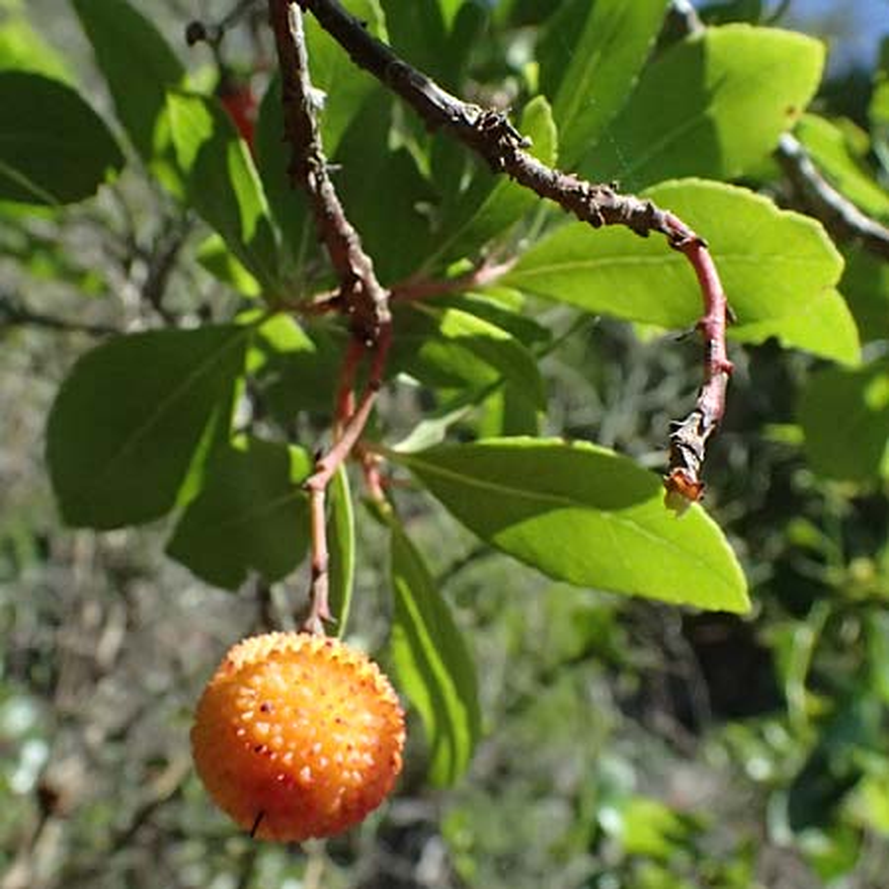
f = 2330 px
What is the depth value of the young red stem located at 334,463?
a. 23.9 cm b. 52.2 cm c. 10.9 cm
a
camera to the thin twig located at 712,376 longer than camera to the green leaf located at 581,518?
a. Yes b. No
b
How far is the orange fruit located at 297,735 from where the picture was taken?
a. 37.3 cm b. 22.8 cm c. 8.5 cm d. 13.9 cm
b
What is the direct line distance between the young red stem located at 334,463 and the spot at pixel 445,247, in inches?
1.2 in
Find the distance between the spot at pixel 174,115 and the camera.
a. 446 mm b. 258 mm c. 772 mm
b
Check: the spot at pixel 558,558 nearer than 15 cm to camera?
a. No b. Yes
a
